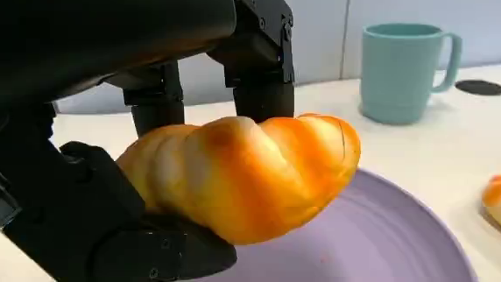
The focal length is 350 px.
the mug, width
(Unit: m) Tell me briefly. About 0.082 meters, judging by the image.
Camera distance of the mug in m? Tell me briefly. 0.279 meters from the camera.
